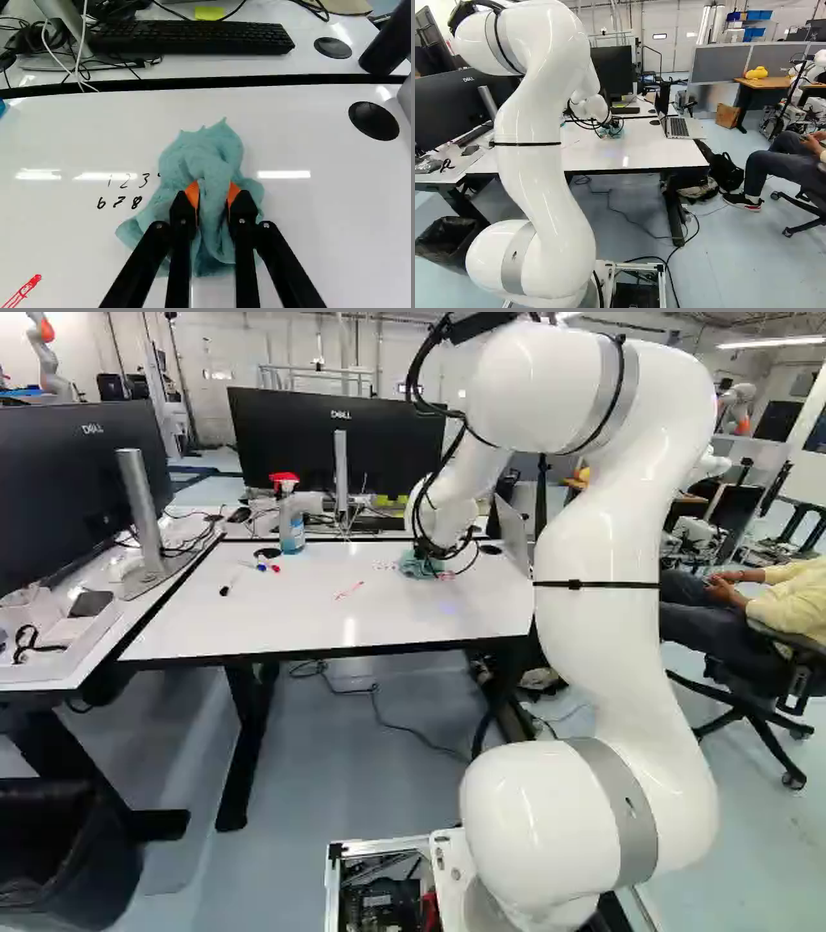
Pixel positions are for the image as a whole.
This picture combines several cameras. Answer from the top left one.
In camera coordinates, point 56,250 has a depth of 0.177 metres.
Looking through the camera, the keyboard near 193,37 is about 0.321 metres away.
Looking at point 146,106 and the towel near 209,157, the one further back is point 146,106.
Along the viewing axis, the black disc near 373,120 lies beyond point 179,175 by 0.079 metres.
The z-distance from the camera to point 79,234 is 0.185 metres.
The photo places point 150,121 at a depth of 0.267 metres.
